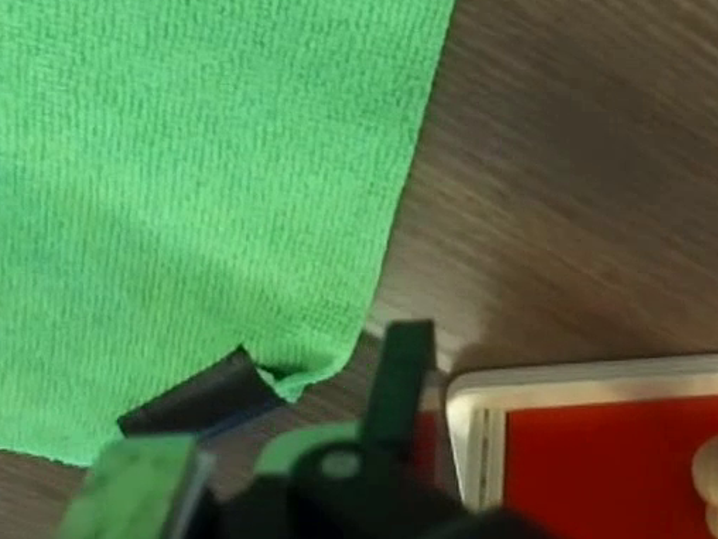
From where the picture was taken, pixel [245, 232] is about 28 centimetres away.
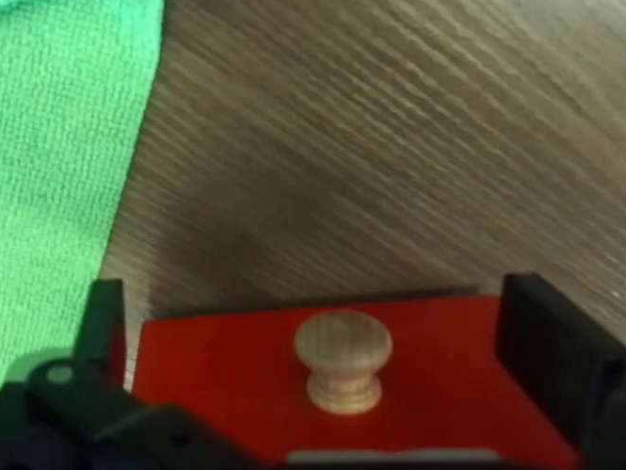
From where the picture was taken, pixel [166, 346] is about 22 centimetres away.
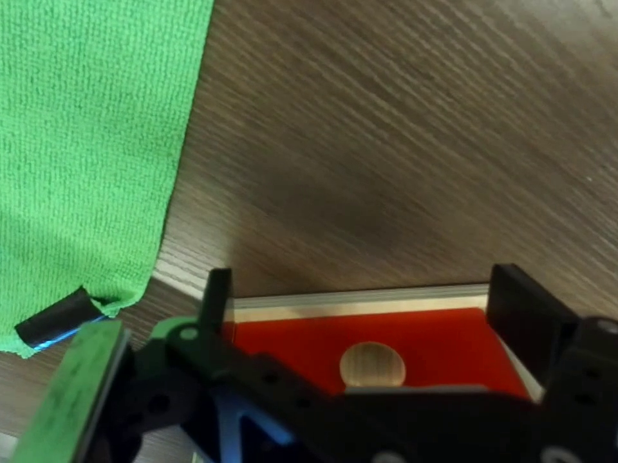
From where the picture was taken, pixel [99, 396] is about 9 centimetres away.
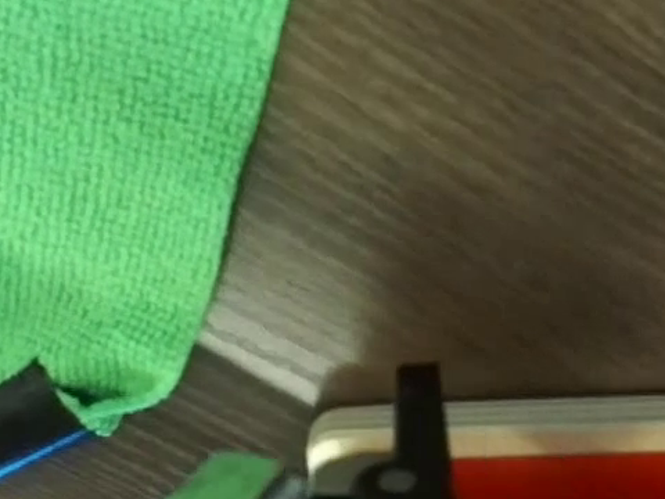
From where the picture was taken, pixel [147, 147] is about 19 centimetres away.
